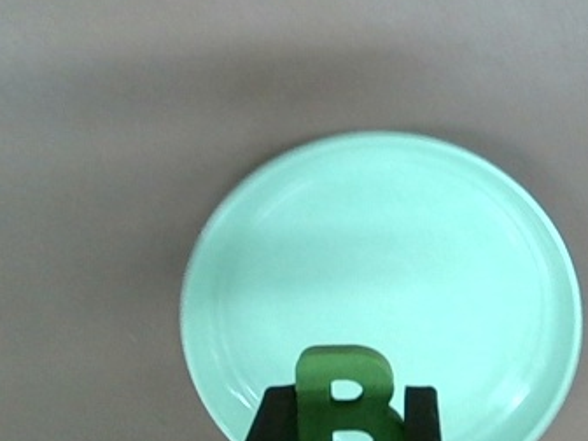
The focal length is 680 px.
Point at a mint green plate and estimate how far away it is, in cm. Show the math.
Location: (396, 244)
Edges: (187, 280), (579, 306)
Apparent size = sqrt((579 - 187)**2 + (306 - 280)**2) = 393 px
True size ~ 19.3 cm
Depth = focal length * true size / apparent size = 680 * 19.3 / 393 = 33.4 cm
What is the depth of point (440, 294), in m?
0.35
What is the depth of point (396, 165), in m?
0.33
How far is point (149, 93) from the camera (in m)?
0.34
